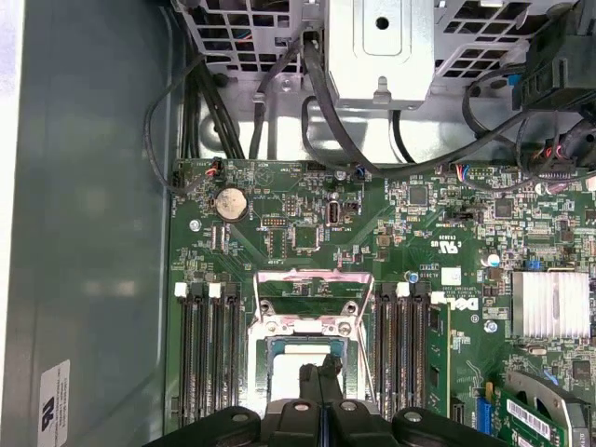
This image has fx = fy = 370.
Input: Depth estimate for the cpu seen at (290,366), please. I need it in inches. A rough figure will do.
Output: ~9 in
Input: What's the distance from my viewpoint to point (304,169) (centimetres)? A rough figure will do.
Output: ~25 cm
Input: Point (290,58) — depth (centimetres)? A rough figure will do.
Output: ~23 cm
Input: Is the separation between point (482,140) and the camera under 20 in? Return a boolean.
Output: True
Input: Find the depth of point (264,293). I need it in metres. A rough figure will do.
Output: ~0.24 m
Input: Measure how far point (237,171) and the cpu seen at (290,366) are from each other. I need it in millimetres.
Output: ~130 mm
